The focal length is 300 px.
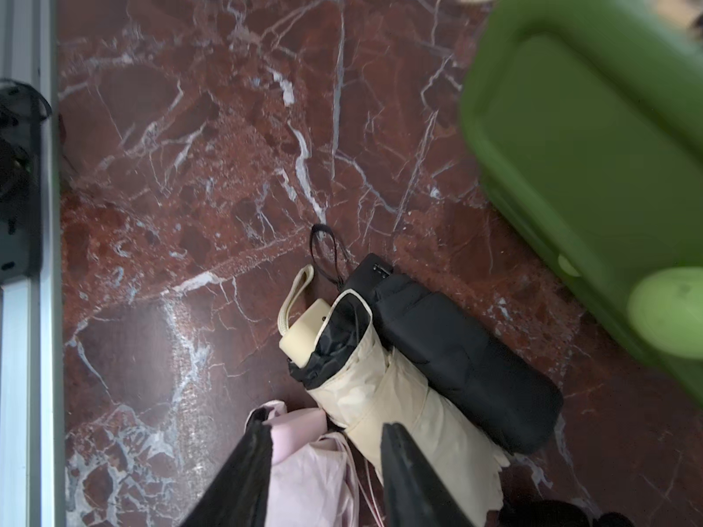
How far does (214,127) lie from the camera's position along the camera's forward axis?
0.962 ft

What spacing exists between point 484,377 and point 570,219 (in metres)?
0.117

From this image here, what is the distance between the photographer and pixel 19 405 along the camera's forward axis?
0.203 m

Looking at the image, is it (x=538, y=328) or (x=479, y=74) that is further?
(x=538, y=328)

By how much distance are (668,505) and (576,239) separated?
0.250 meters

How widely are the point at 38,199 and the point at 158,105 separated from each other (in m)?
0.141

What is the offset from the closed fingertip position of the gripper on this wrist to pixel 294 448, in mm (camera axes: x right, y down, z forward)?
(-24, 46, 70)

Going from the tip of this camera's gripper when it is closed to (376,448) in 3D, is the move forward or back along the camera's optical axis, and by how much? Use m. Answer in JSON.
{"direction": "forward", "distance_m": 0.090}

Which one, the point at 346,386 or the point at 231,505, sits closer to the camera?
the point at 231,505

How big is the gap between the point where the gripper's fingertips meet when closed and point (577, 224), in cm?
11.4

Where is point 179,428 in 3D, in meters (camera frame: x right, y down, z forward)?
(-0.132, 0.117, 0.213)

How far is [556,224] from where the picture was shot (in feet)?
0.407

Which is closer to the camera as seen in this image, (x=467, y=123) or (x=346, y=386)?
(x=467, y=123)

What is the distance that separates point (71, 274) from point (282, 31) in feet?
1.063

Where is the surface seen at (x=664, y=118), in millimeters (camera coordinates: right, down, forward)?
(72, -32, 77)

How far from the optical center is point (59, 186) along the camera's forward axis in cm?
25.8

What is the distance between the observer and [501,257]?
28.0 centimetres

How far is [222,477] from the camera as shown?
0.067 m

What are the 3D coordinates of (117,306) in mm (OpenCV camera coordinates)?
(-199, 34, 233)

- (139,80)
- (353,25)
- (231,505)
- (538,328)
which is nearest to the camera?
(231,505)

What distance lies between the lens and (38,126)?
0.266m

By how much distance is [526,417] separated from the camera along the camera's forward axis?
19.5cm

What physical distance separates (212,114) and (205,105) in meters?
0.014

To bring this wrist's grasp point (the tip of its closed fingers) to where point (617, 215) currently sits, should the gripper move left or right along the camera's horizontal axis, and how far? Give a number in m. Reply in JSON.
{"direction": "right", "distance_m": 0.092}

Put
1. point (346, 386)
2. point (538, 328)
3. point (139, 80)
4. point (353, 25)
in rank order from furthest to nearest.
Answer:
point (353, 25) > point (139, 80) > point (538, 328) > point (346, 386)

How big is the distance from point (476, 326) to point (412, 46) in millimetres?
302

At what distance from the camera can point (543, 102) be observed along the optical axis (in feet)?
0.326
